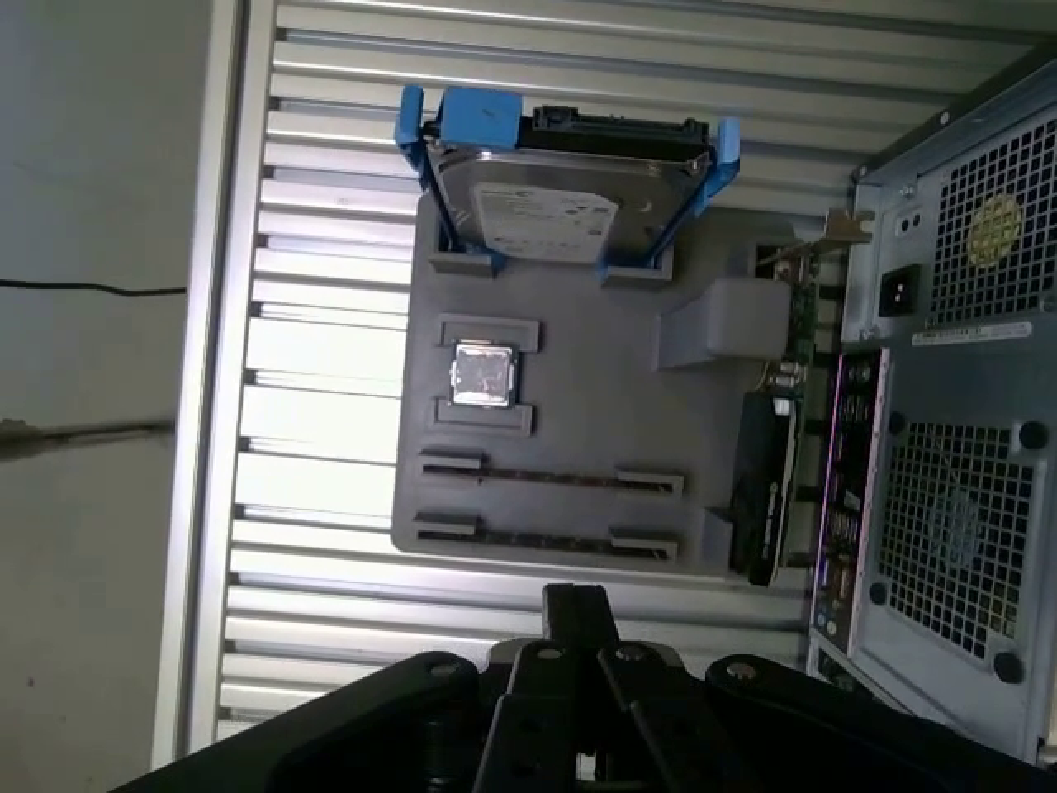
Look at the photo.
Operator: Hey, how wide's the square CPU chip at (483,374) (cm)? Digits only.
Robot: 3.5
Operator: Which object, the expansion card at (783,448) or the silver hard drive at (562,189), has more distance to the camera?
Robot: expansion card
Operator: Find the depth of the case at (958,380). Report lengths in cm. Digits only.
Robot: 26.7
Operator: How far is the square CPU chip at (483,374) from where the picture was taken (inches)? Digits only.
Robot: 14.1
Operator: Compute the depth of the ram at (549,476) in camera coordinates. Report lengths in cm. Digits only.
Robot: 36.8
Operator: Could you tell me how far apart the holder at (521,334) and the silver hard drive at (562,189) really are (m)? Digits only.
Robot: 0.122
